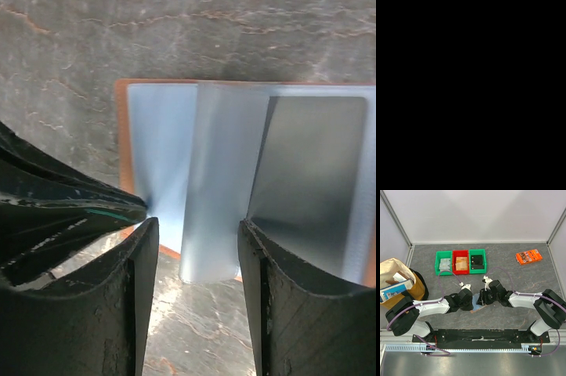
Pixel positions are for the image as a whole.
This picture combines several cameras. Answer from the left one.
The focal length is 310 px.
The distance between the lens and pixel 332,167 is 12.9 centimetres.
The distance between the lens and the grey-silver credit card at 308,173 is 13.5 centimetres.
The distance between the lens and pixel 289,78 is 13.8 centimetres.
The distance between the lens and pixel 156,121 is 17.2 centimetres.
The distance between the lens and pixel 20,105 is 26.5 centimetres.
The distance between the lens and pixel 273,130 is 14.1 centimetres.
